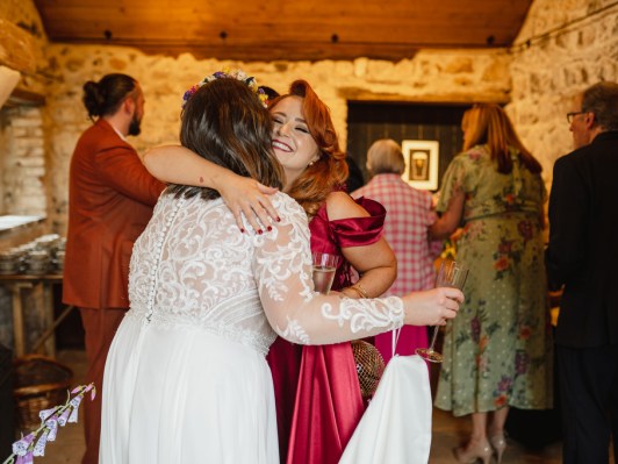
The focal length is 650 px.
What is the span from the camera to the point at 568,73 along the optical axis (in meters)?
4.68

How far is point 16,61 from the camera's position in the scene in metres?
2.93

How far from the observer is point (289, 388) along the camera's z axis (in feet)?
6.29

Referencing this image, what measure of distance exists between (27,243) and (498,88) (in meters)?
4.09

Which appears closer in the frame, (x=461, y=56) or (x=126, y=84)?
(x=126, y=84)

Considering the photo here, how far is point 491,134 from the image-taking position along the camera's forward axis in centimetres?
337

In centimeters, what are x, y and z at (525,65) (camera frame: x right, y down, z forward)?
(178, -136, 533)

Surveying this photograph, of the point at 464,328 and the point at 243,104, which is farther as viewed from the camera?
the point at 464,328

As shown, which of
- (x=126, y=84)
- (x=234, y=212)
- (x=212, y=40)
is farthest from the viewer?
(x=212, y=40)

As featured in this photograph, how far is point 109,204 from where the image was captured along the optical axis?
3052mm

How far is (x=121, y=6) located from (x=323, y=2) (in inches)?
62.4

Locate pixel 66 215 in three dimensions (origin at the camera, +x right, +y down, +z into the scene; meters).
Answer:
(-2.05, -0.14, 5.51)

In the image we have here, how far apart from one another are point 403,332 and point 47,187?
3810mm

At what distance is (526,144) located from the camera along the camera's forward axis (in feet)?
17.8

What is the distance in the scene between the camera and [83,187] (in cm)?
304

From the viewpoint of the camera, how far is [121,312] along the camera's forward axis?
3032 mm

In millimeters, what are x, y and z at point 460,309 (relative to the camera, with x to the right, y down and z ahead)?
(806, 414, 3458)

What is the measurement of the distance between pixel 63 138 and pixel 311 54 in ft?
7.27

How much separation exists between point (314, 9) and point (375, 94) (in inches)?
35.0

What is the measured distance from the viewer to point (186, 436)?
1.49 meters

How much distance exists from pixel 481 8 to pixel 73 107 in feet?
11.3

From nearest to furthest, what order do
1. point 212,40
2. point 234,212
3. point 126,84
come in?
point 234,212 < point 126,84 < point 212,40

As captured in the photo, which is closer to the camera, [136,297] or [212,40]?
[136,297]
